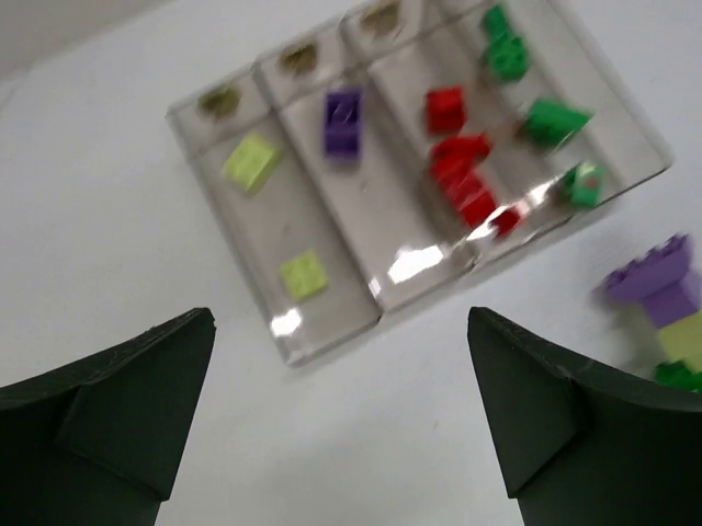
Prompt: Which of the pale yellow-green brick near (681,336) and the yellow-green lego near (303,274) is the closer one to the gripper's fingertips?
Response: the yellow-green lego

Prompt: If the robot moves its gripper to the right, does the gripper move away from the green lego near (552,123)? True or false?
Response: false

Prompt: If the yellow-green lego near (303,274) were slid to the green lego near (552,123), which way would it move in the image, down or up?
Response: up

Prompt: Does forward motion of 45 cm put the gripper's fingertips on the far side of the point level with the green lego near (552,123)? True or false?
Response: true

